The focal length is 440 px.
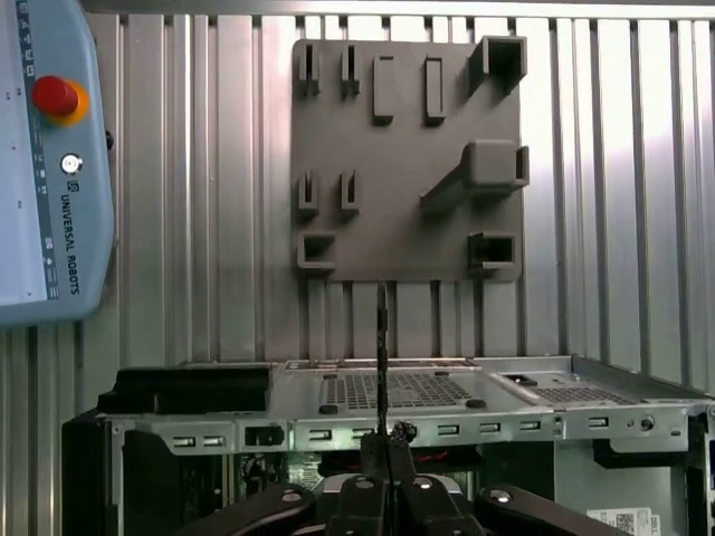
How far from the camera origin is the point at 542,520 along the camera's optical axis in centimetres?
9.9

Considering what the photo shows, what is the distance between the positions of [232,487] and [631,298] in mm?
393

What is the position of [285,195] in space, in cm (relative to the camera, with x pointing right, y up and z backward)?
(-6.3, 7.0, -39.8)

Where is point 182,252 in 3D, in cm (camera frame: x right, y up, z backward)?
(-15.4, 1.9, -39.4)

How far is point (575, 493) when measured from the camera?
0.246m

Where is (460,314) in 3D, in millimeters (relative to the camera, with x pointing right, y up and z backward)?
(96, -37, -404)

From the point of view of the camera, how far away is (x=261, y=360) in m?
0.395

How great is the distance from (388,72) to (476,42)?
9.3 centimetres

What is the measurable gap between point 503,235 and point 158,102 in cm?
32.4

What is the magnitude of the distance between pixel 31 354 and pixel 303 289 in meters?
0.243

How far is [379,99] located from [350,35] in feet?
0.243

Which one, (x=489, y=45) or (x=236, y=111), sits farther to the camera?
(x=236, y=111)

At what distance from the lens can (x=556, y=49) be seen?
416 mm

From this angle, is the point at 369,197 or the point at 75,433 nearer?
the point at 75,433

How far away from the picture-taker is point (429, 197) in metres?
0.370

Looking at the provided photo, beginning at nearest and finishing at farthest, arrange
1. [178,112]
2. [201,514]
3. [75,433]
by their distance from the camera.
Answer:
[75,433] < [201,514] < [178,112]

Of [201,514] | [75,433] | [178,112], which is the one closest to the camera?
[75,433]

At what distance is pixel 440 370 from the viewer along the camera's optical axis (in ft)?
1.120

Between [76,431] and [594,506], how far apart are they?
0.280 meters

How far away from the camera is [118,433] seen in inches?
8.92

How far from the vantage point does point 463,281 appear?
405 mm

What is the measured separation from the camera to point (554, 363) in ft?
1.298

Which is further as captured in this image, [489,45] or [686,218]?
[686,218]
